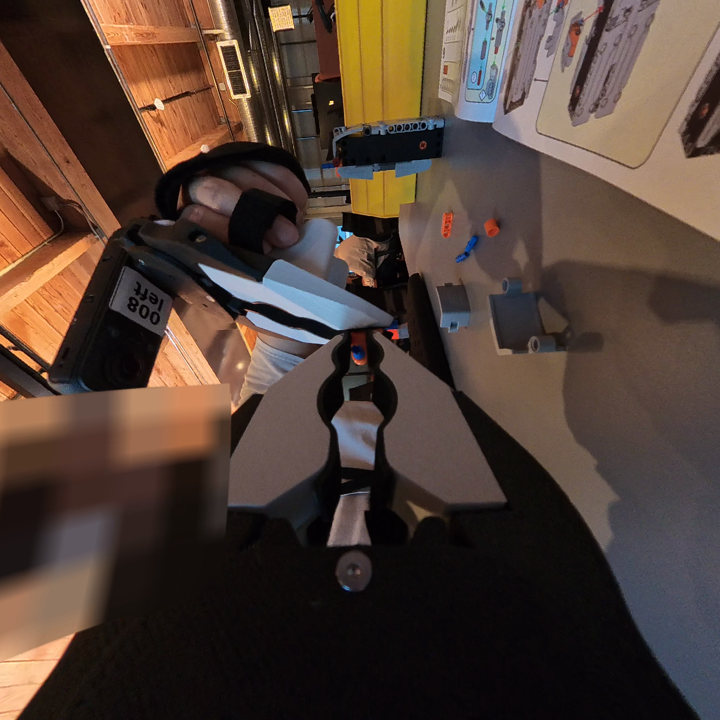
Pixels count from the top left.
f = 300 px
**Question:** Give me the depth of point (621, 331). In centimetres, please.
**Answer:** Maybe 10.4 cm.

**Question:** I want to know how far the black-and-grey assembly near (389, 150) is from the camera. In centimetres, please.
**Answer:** That's 31.3 cm.

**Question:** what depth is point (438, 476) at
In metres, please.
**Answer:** About 0.070 m.

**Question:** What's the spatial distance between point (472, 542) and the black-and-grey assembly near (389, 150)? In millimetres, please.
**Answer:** Somewhere around 359 mm.

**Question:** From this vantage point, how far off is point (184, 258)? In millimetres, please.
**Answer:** About 157 mm from the camera.

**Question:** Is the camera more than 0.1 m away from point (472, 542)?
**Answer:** No

